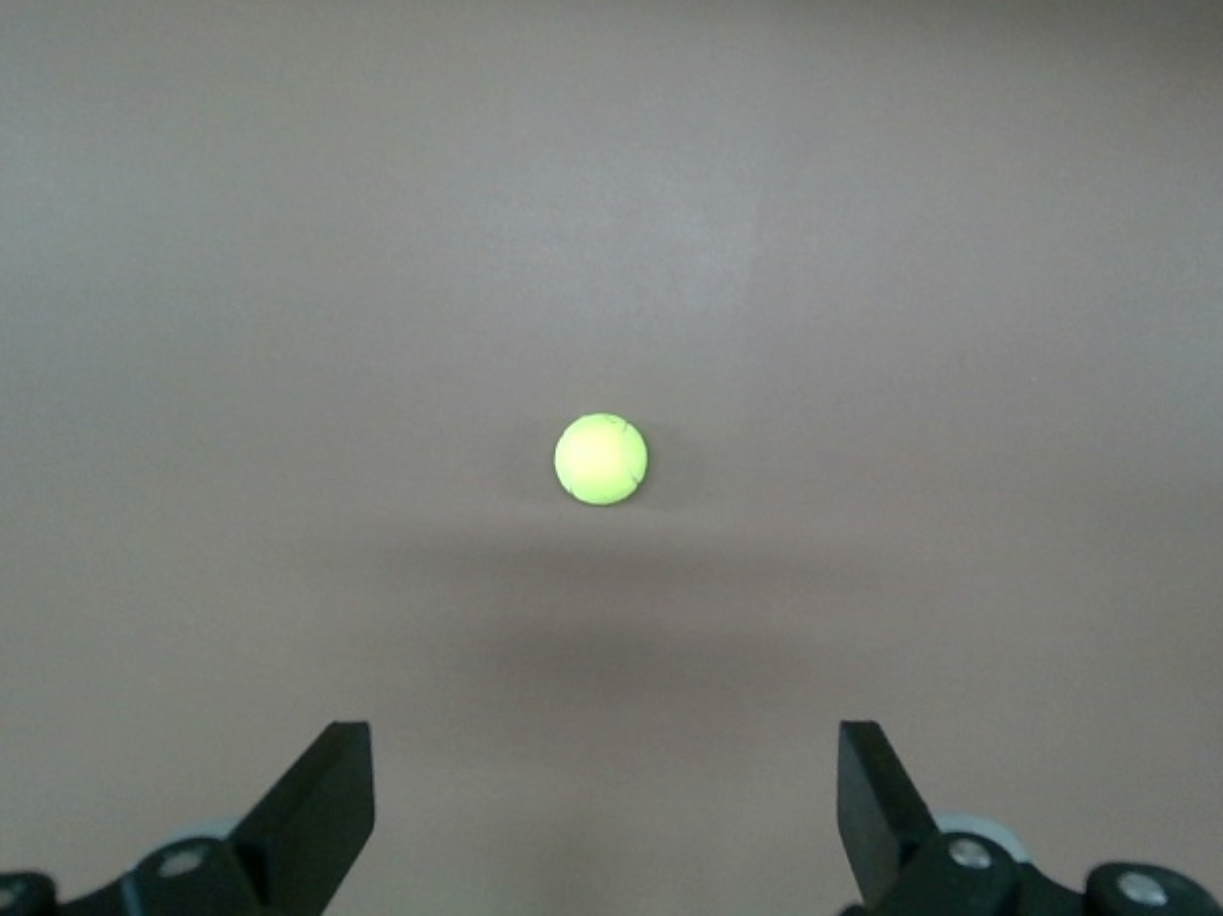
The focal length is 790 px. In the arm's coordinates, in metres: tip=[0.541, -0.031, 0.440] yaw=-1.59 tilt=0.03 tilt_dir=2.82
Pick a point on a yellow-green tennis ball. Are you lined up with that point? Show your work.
Yellow-green tennis ball: pixel (599, 448)
Where the gripper would land: (650, 448)
Error right in the picture: about -0.035 m
Error up in the picture: about 0.006 m
Picture right, in the arm's axes = (cos(yaw), sin(yaw)) = (cos(-1.59), sin(-1.59)) = (-0.019, -1.000)
Picture up, in the arm's axes = (-sin(yaw), cos(yaw)) = (1.000, -0.019)
Move = error right * picture right + error up * picture up = -0.035 * (-0.019, -1.000) + 0.006 * (1.000, -0.019) = (0.007, 0.035) m
New position = tip + move = (0.541, -0.031) + (0.007, 0.035) = (0.548, 0.004) m
Distance to move = sqrt(0.007^2 + 0.035^2) = 0.036 m
Lined up (within 0.02 m)? 0.036 >= 0.02, so no
